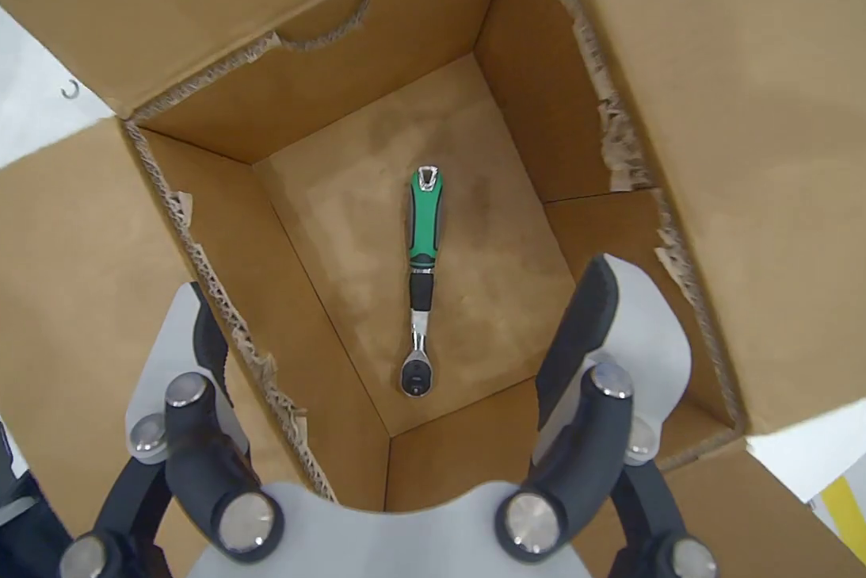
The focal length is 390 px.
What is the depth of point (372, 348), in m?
0.362
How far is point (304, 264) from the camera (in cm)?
35.5
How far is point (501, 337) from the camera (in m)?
0.359
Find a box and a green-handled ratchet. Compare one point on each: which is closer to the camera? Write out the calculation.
Box: pixel (371, 58), depth ≈ 25.7 cm
Green-handled ratchet: pixel (421, 271), depth ≈ 33.2 cm
Comparison: 25.7 < 33.2
Closer: box
